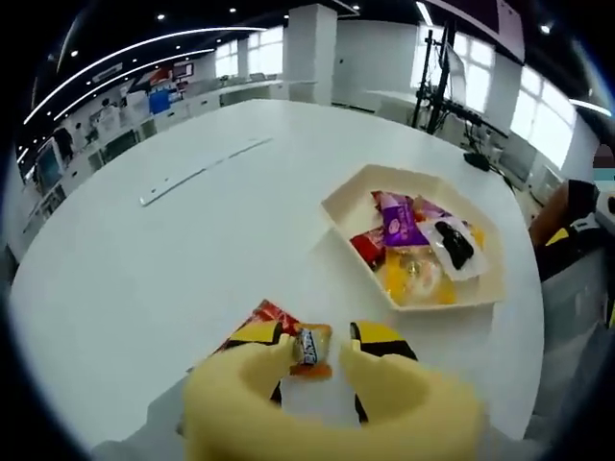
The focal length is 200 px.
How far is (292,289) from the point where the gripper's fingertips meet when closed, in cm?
3.8

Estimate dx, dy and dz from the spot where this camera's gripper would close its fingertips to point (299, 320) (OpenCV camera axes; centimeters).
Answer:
(-1.0, 1.3, 1.6)

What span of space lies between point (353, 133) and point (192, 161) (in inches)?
14.37

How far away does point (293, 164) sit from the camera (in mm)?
305

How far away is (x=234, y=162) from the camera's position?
1.026ft

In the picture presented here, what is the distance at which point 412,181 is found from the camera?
0.810 ft

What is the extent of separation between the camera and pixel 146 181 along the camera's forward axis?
282 mm

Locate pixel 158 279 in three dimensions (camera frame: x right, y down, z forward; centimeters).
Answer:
(-15.5, 4.5, 15.0)

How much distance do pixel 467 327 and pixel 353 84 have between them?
496.3 centimetres

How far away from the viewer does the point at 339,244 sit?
0.635ft

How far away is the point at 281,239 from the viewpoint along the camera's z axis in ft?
0.640

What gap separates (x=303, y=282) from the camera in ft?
0.535

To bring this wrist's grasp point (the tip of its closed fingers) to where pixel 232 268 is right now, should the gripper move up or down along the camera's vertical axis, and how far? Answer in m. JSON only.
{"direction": "up", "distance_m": 0.020}

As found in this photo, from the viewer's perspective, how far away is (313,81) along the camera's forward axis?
2.956 meters

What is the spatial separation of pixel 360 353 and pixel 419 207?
0.184 metres

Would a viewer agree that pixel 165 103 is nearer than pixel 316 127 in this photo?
No

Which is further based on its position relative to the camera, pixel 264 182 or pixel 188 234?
pixel 264 182

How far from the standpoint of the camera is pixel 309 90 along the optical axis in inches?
126.42

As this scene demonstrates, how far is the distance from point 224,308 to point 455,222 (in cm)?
23.1

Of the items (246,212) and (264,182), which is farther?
(264,182)

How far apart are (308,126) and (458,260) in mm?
463

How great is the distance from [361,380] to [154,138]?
0.866m

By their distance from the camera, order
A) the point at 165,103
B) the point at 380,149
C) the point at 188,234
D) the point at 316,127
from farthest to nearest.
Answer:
1. the point at 165,103
2. the point at 316,127
3. the point at 380,149
4. the point at 188,234

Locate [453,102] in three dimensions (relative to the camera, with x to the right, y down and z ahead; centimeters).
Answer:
(47.0, -45.3, 46.7)

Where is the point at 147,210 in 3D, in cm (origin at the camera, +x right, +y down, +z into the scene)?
(-25.0, -3.4, 22.2)

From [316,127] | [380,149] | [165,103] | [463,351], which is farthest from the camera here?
[165,103]

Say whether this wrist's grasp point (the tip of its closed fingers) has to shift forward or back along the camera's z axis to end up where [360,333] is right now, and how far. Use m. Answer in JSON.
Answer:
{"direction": "back", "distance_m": 0.034}
